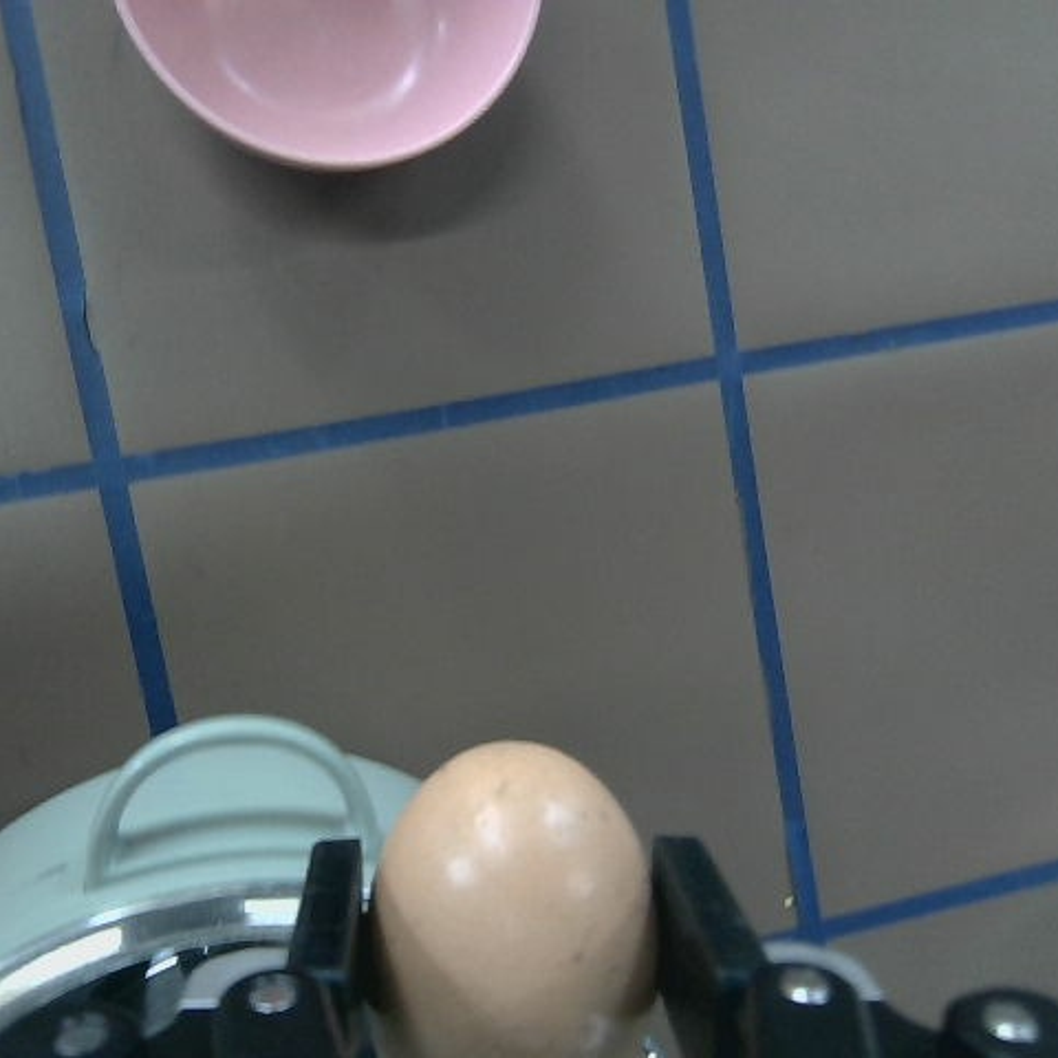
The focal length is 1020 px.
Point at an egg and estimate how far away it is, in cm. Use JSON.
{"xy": [512, 915], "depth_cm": 13.4}
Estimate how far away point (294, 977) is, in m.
0.115
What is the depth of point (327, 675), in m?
0.376
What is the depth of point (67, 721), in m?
0.358
